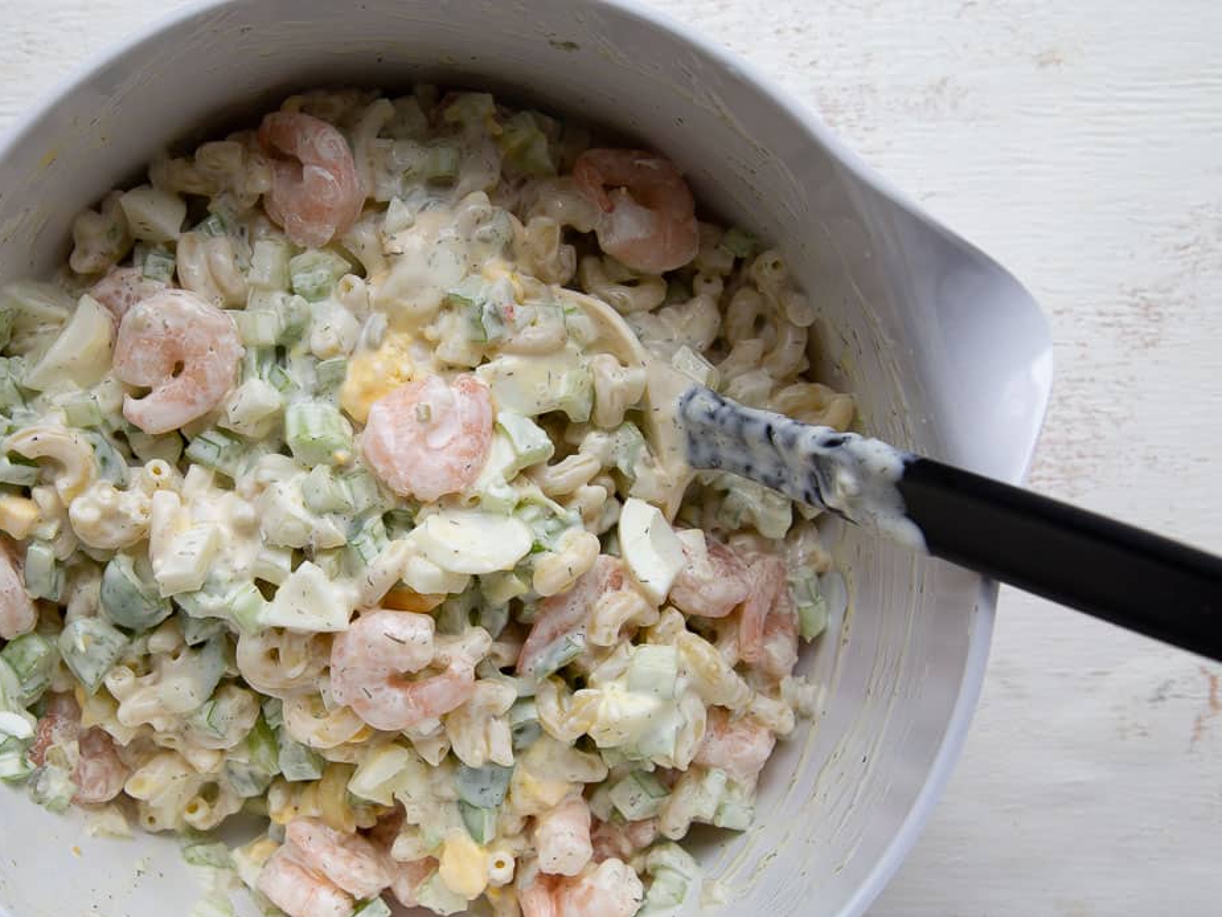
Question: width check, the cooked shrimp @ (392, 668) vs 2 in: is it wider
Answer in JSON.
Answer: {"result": false}

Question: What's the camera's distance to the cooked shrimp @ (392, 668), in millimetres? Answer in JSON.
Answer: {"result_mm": 438}

